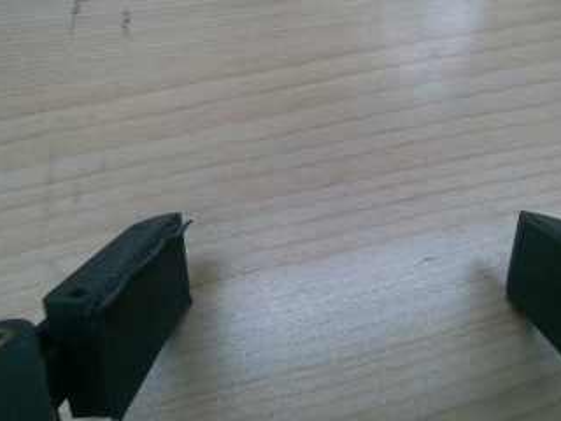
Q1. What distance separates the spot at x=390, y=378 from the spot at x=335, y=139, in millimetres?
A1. I'd say 73 millimetres.

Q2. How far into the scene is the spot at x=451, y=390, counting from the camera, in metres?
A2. Depth: 0.090 metres.

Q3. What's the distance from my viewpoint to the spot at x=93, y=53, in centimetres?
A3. The camera is 15.2 centimetres from the spot at x=93, y=53.

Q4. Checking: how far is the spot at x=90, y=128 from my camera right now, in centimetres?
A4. The camera is 13.5 centimetres from the spot at x=90, y=128.

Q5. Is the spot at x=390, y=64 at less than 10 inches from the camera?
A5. yes

